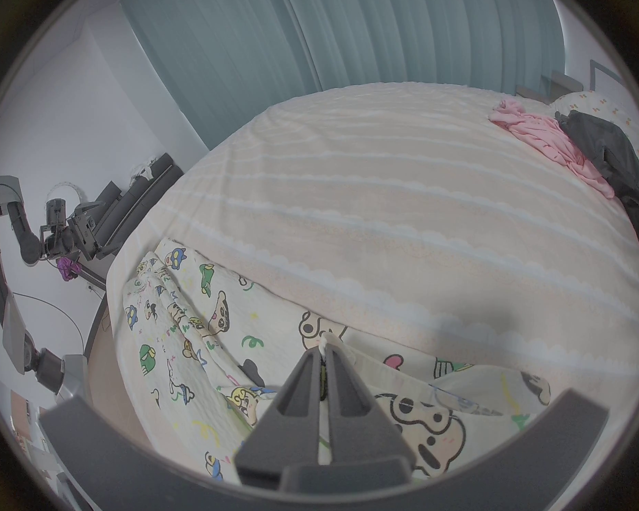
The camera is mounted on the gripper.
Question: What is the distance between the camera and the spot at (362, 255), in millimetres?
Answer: approx. 167 mm

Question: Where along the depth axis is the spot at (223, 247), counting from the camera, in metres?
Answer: approx. 0.24 m

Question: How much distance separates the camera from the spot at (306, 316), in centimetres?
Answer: approx. 15 cm

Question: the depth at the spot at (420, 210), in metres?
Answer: approx. 0.18 m

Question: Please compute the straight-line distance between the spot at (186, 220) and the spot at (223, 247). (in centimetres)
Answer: approx. 21 cm

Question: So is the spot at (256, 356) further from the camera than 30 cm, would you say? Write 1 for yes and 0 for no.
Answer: 0

